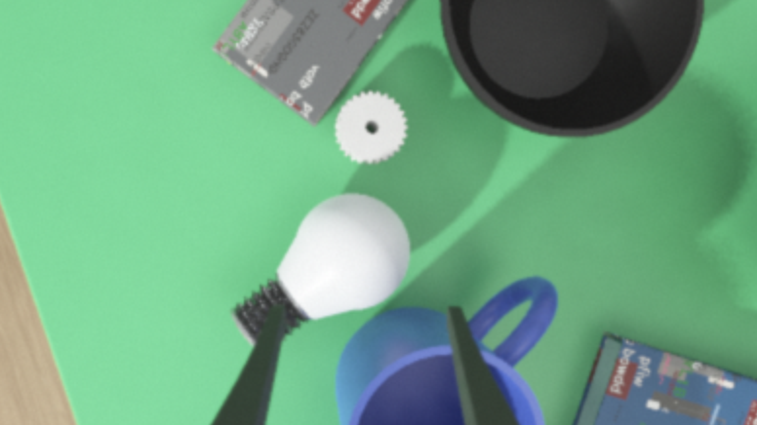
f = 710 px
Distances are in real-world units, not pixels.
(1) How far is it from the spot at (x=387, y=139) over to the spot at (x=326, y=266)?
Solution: 64 mm
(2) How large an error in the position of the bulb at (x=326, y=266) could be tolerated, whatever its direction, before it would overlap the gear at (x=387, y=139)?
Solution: 15 mm
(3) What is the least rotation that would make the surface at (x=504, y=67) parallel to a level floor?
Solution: 0°
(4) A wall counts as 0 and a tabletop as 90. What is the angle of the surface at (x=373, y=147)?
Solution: 89°
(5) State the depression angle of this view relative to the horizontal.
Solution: 84°
